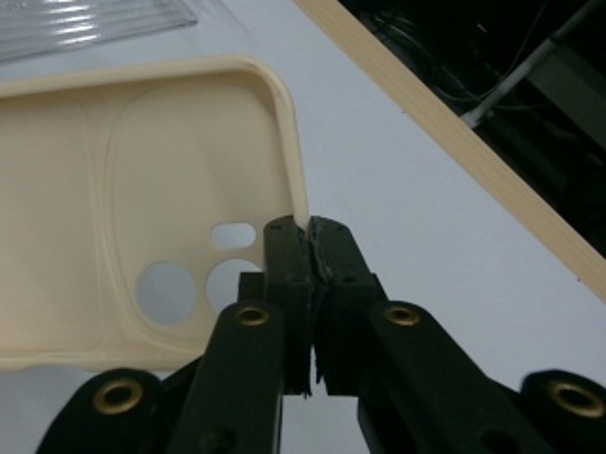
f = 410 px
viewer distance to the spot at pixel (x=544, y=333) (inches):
12.2
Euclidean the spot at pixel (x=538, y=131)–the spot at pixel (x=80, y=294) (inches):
81.9
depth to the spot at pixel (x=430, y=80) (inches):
66.1
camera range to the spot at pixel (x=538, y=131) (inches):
72.4
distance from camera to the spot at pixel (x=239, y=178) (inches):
3.7
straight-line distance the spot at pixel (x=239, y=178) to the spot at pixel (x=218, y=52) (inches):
10.6
